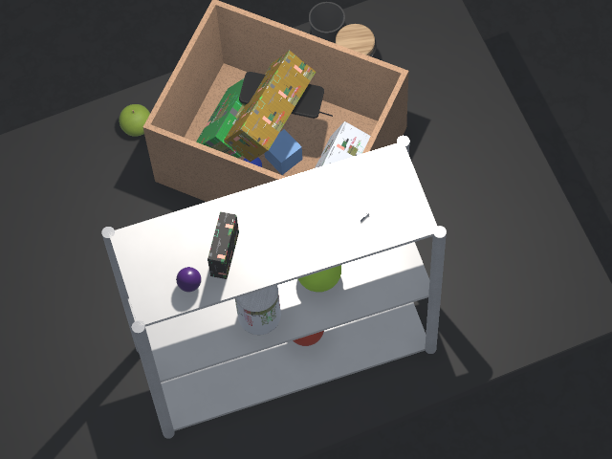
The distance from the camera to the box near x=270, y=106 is 11.4 feet.
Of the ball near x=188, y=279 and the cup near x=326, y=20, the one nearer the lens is the ball.
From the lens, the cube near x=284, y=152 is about 11.9 feet away.
